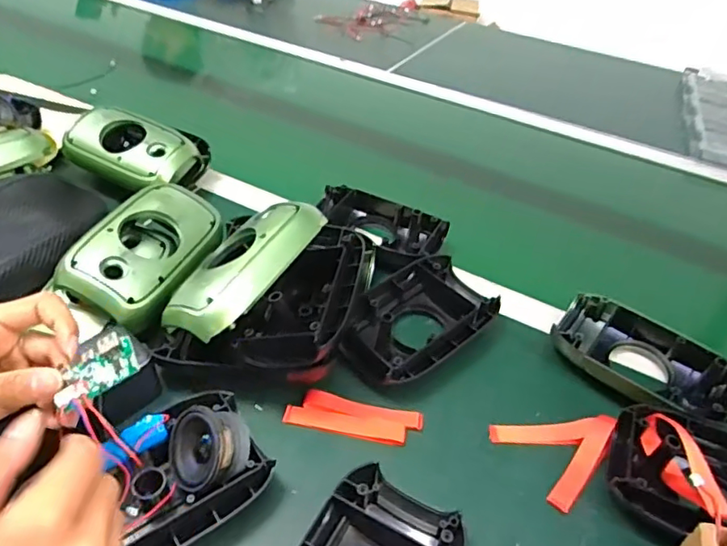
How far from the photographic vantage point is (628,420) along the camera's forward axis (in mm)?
442

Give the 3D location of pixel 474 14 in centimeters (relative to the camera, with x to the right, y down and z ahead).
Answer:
(42.3, -98.2, 211.2)

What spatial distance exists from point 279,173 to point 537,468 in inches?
41.78

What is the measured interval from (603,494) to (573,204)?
2.720 feet

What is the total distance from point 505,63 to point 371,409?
3.262 ft

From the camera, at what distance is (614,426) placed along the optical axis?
1.475 feet

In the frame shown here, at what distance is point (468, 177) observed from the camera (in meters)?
1.296

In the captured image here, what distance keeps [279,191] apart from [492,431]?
1022 mm

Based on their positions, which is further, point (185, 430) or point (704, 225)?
point (704, 225)

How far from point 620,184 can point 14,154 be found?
992 mm

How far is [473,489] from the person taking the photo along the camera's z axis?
0.423 meters

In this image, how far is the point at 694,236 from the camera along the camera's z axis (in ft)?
3.147

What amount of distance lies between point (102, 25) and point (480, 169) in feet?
3.734

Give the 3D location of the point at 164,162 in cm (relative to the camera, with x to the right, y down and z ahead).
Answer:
(-22.7, -12.6, 63.2)

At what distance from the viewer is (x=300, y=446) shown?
0.446 metres

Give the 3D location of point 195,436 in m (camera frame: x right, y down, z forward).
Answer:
(-0.120, 0.117, 0.397)

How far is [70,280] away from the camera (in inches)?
18.06

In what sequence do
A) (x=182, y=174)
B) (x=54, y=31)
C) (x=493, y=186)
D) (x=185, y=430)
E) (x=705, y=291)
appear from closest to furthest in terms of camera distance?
(x=185, y=430) < (x=182, y=174) < (x=705, y=291) < (x=493, y=186) < (x=54, y=31)

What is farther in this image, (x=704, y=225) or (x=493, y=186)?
(x=493, y=186)

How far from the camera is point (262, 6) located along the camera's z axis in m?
1.279

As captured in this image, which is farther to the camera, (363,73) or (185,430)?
(363,73)

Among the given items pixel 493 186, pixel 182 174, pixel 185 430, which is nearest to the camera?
pixel 185 430

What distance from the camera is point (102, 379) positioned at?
34.7cm
